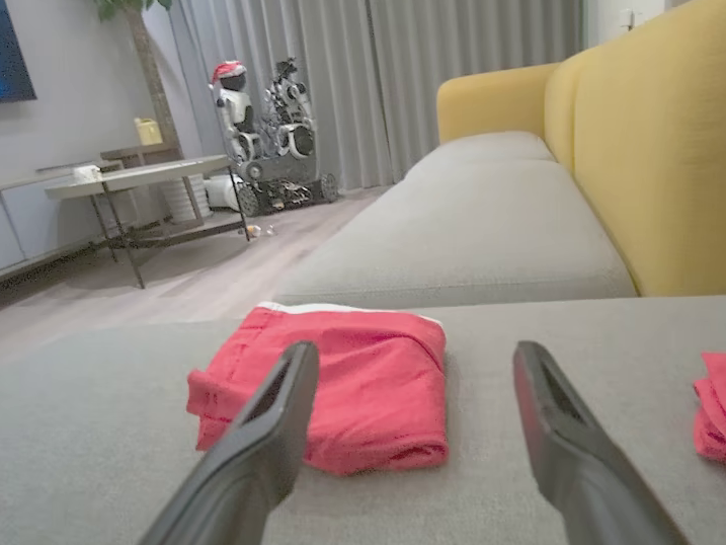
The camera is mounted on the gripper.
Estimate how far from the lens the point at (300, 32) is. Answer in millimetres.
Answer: Close to 3788 mm.
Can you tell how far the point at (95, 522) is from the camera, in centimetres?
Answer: It's about 30.4 cm away.
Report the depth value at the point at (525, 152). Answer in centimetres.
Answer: Depth: 184.5 cm.
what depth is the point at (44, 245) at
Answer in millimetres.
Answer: Close to 2464 mm.
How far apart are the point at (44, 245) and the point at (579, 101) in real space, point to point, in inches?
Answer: Just about 93.4 in.
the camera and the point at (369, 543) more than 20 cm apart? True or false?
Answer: True.
